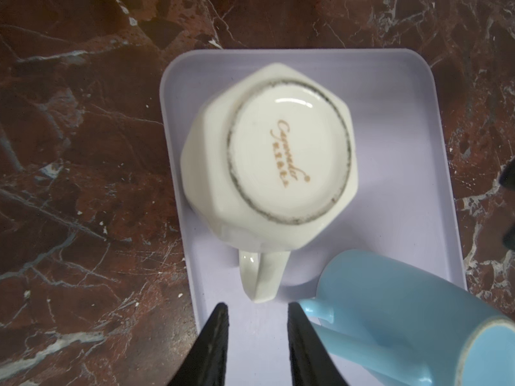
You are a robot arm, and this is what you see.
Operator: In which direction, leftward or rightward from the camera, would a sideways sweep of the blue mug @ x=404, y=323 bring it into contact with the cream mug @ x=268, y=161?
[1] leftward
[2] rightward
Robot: [1]
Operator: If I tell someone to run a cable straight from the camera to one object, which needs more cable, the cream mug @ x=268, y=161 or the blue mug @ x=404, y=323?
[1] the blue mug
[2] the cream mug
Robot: [1]
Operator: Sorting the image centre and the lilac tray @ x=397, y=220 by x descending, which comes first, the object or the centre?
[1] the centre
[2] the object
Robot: [2]
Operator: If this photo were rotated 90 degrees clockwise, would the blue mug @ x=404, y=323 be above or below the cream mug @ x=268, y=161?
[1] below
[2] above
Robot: [1]
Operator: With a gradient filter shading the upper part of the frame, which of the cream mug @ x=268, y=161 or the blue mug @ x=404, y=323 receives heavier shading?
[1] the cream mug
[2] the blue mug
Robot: [1]
